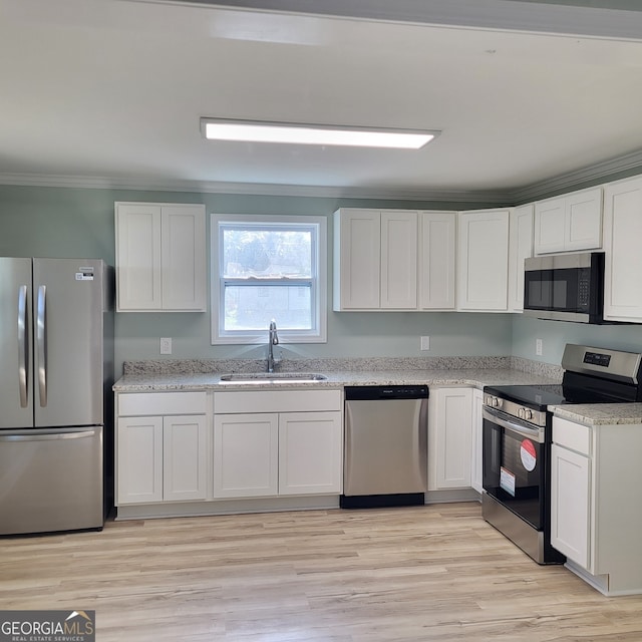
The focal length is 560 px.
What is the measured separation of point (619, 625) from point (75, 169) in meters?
4.14

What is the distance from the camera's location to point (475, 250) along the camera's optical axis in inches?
168

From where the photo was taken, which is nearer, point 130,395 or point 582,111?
point 582,111

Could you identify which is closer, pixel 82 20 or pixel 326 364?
pixel 82 20

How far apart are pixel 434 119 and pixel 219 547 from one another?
273 centimetres

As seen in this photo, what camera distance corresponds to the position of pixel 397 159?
349 centimetres

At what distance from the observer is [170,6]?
1.37 meters

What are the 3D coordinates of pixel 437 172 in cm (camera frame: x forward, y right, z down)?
(387, 81, -103)

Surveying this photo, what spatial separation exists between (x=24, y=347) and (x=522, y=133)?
125 inches

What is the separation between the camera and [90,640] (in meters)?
2.48

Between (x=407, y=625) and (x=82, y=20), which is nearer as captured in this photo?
(x=82, y=20)

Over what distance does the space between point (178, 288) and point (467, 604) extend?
9.02 feet

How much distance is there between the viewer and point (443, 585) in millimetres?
2961

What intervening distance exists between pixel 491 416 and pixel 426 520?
2.82 ft

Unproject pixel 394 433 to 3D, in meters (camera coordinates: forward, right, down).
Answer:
(4.00, 0.53, 0.81)

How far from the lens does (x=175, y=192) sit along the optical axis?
14.2 feet

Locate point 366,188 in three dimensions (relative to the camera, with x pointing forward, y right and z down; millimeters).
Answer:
(4477, 366, -1064)

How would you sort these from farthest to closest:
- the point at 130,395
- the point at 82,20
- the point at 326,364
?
the point at 326,364 → the point at 130,395 → the point at 82,20

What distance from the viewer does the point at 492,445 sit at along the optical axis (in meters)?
3.66

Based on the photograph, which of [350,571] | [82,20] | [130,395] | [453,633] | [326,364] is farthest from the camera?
[326,364]

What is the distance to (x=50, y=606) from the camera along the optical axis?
8.97 feet

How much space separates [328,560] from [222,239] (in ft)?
8.19

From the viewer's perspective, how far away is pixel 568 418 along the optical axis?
299cm
